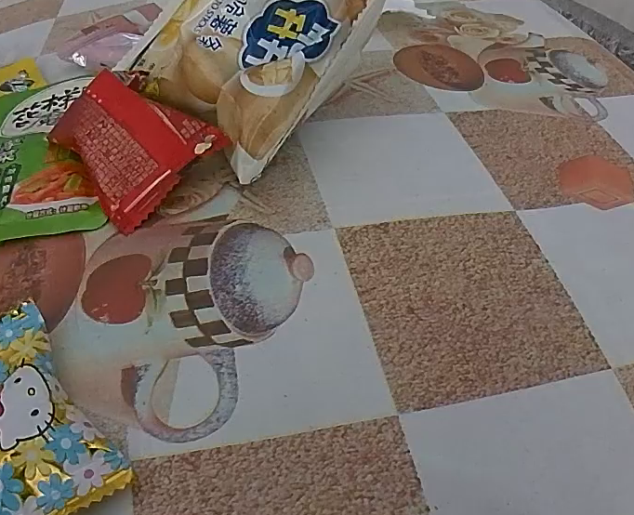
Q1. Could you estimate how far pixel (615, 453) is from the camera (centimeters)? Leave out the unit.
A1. 13.3

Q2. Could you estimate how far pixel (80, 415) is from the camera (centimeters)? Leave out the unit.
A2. 13.1

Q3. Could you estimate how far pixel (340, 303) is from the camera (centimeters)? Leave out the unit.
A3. 16.9

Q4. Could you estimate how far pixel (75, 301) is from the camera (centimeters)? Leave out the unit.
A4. 16.9

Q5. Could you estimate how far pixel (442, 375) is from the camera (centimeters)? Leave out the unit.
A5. 15.1

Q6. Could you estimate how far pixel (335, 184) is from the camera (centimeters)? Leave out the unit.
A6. 21.1

